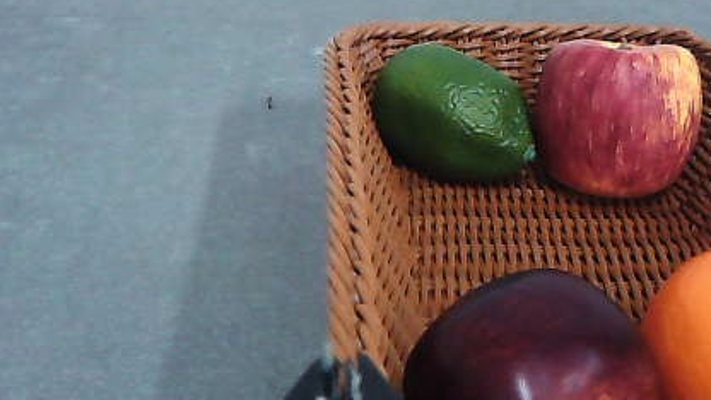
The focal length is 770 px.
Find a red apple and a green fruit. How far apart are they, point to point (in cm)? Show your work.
Red apple: pixel (617, 117), depth ≈ 32.4 cm
Green fruit: pixel (450, 117), depth ≈ 34.5 cm
Gap in the image plane ≈ 6.7 cm
Depth gap = 34.5 − 32.4 = 2.1 cm
Distance = √(gap in the image plane² + depth gap²) = √(6.7² + 2.1²) = 7.0 cm
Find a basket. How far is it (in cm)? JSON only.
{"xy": [416, 238], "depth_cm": 33.4}
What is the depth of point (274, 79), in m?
0.495
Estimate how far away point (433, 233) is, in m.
0.338
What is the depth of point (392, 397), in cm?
11.0
